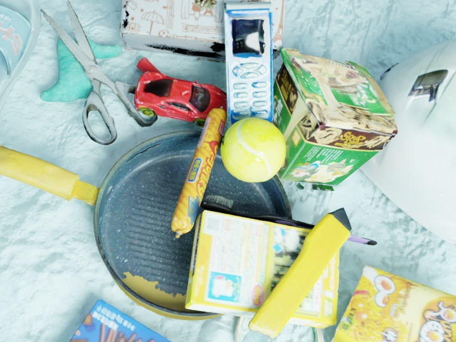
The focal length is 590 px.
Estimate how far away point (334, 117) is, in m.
0.584
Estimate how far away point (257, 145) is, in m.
0.560
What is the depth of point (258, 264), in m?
0.539
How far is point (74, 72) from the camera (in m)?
0.664
